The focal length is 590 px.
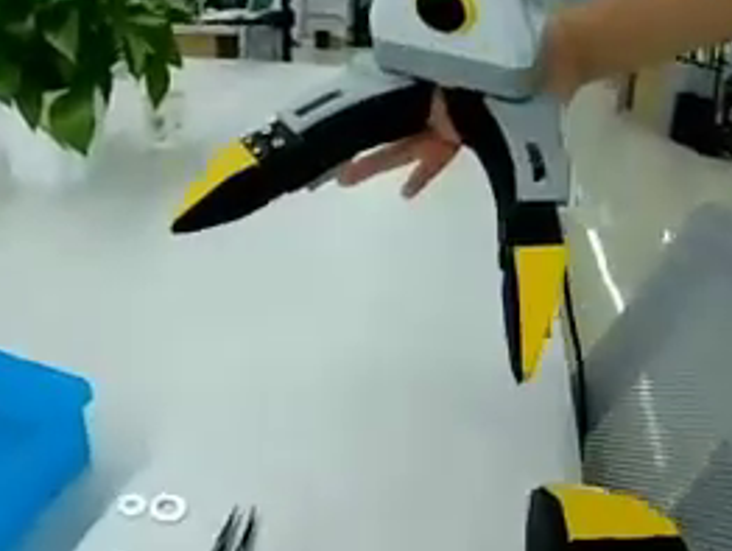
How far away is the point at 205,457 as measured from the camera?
323 mm

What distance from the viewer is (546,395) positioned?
40.7 cm

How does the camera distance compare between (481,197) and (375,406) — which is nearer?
(375,406)

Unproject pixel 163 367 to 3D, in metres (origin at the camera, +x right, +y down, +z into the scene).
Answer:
(-0.138, 0.066, 0.390)

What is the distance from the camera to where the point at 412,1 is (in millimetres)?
234

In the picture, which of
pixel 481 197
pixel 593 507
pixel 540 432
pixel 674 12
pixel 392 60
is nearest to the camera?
pixel 593 507

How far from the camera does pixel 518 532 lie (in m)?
0.297

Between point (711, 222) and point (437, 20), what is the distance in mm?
249

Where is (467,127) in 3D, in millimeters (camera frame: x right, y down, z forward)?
(50, -68, 272)

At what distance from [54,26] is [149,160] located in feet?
0.979

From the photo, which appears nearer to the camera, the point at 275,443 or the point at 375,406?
the point at 275,443

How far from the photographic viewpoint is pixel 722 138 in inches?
182.55

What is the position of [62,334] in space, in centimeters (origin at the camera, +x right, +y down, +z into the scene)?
(-22.7, 4.8, 40.4)

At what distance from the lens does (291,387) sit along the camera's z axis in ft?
1.287

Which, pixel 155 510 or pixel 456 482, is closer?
pixel 155 510

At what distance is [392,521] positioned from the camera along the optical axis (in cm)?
29.8

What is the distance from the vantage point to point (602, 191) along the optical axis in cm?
374.5

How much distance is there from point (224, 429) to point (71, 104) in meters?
0.443

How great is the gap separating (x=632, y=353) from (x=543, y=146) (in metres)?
0.214

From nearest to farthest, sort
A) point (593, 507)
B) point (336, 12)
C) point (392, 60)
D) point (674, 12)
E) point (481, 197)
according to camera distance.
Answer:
point (593, 507) < point (392, 60) < point (674, 12) < point (481, 197) < point (336, 12)

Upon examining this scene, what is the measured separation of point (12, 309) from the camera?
42.1cm

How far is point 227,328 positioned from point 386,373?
12.7 centimetres

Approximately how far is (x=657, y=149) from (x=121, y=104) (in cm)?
508.2
